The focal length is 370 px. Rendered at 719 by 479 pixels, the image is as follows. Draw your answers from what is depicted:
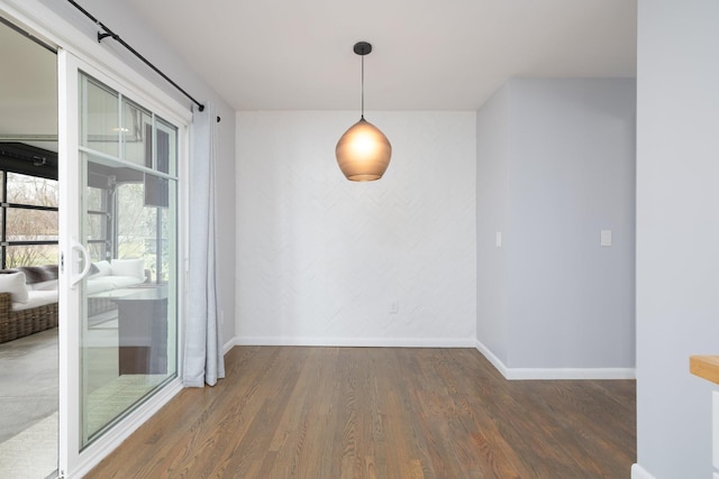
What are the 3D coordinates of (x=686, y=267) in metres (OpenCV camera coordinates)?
(1.35, 0.12, 1.53)

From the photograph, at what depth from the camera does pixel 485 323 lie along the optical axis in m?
3.73

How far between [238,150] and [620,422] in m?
4.09

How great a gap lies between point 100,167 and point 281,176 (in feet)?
6.93

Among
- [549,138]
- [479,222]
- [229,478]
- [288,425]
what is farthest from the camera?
[479,222]

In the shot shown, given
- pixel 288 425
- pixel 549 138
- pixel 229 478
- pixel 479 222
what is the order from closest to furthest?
1. pixel 229 478
2. pixel 288 425
3. pixel 549 138
4. pixel 479 222

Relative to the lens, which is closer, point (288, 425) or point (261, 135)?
point (288, 425)

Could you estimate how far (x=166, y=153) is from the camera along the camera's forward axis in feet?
9.17

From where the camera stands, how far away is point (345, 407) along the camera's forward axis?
2580mm

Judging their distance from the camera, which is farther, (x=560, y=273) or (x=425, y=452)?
(x=560, y=273)

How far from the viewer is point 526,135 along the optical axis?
125 inches

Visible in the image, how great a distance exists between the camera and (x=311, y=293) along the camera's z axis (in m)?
4.05

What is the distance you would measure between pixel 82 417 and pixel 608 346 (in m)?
3.78

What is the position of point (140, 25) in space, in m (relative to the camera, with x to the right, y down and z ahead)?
(-1.38, -1.35, 2.33)

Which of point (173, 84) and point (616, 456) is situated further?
point (173, 84)

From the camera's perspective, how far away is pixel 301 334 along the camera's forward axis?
4.05 m

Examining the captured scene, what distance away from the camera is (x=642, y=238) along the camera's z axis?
1771 mm

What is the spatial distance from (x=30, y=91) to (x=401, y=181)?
3.77m

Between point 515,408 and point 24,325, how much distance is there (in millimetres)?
5358

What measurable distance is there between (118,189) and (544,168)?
10.4ft

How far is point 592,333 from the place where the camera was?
3.18 metres

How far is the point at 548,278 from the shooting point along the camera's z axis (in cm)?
317

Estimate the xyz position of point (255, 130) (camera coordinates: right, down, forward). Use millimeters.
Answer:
(-1145, -1201, 4086)
